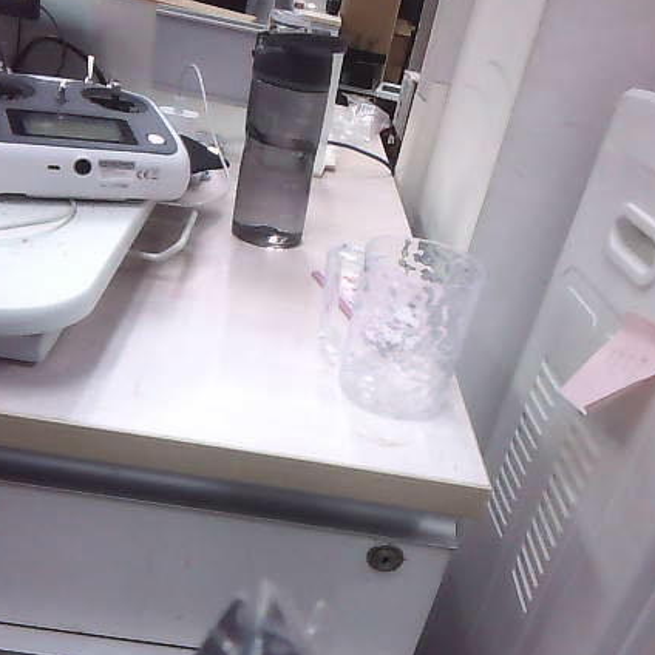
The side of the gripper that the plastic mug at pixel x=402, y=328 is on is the right.
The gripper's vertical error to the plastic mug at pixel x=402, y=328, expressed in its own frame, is 0.119 m down.
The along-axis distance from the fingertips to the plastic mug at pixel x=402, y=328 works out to 0.310 m.
